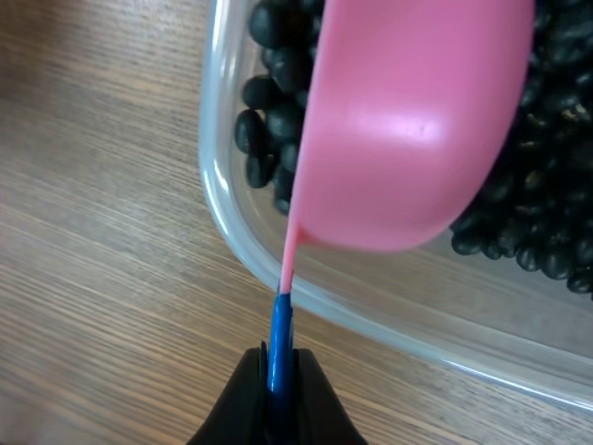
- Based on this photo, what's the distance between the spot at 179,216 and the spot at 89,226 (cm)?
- about 5.9 cm
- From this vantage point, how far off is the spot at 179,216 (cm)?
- about 19.7 cm
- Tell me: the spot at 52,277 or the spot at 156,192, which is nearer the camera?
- the spot at 156,192
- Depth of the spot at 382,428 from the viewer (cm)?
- about 21.8 cm
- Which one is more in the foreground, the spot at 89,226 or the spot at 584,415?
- the spot at 584,415
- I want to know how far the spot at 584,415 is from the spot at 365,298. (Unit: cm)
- about 11.1 cm
